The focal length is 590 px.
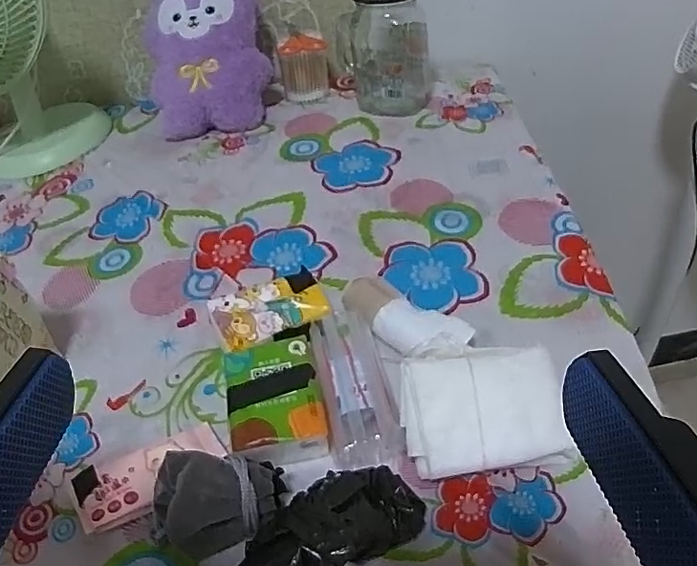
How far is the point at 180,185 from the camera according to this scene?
55.3 cm

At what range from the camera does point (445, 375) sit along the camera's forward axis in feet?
0.997

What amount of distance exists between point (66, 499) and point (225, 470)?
0.116 metres

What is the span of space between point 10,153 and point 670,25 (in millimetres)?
891

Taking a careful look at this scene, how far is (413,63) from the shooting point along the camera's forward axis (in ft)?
1.898

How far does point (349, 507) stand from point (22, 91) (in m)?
0.611

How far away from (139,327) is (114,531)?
0.162 m

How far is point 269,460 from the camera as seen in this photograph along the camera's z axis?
310 millimetres

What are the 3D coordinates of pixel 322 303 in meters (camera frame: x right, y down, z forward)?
(-0.016, 0.013, 0.375)

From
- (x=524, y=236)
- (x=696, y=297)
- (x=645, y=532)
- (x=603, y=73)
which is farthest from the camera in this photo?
(x=696, y=297)

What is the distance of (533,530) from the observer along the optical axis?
0.879ft

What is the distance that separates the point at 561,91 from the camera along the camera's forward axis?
745 millimetres

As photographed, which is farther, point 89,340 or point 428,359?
point 89,340

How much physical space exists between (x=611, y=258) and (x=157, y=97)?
2.488ft

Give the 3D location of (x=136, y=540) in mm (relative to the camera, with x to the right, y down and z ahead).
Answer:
(-109, 142, 281)

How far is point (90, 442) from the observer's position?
33.2 cm

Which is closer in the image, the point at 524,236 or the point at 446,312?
the point at 446,312

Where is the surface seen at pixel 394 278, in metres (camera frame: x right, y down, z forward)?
(0.033, -0.003, 0.421)

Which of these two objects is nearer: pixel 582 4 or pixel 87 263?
pixel 87 263

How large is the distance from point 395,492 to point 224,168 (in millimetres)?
397

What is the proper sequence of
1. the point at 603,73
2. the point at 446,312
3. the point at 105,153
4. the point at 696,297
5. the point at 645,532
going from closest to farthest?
the point at 645,532
the point at 446,312
the point at 105,153
the point at 603,73
the point at 696,297

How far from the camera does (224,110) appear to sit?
608 mm

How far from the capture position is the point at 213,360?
378mm
